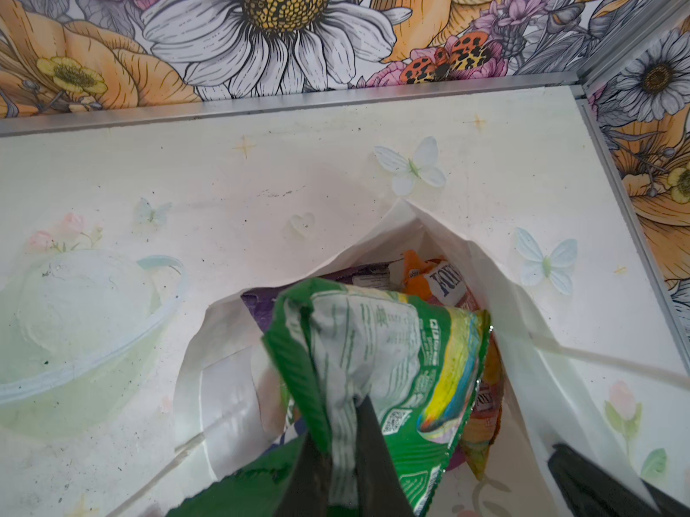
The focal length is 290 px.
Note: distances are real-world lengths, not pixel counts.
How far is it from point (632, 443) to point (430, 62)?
0.58 m

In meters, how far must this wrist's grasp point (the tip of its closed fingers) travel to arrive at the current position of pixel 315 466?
0.03

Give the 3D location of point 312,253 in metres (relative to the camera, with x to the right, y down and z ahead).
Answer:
(-0.044, -0.008, 0.394)

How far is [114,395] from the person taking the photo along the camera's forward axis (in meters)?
0.33

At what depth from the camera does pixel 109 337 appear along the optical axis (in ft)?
1.12

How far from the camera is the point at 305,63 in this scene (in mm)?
415

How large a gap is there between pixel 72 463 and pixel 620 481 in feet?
1.50

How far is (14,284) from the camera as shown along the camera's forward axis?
0.34 metres

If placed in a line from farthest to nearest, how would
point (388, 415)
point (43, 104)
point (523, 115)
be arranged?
1. point (523, 115)
2. point (43, 104)
3. point (388, 415)

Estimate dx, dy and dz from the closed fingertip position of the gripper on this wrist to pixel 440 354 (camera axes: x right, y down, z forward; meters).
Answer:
(0.039, -0.013, 0.020)

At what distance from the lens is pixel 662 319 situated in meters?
0.44

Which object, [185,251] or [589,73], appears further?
[589,73]

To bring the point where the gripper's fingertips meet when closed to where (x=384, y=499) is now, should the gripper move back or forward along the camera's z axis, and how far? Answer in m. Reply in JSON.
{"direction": "back", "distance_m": 0.036}

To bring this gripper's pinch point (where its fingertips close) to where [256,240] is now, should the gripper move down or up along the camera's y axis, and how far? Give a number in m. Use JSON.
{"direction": "up", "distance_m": 0.071}

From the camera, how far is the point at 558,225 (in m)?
0.45

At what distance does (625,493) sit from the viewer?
0.332ft

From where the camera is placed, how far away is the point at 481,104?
0.48 m

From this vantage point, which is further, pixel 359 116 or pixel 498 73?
pixel 498 73

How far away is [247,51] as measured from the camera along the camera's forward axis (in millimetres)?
377

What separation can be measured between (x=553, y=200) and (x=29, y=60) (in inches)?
28.74

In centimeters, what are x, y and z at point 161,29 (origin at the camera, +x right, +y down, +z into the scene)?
(-21.4, -25.0, 32.9)

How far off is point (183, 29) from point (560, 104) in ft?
1.96

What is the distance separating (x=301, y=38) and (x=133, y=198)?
29.8cm

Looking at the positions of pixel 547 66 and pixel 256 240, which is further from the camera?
pixel 547 66

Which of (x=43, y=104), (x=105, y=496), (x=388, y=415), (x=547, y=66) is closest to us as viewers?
(x=388, y=415)

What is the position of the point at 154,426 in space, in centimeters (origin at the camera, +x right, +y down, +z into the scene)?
(-21.3, 17.5, 32.9)

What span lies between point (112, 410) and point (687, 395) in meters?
0.75
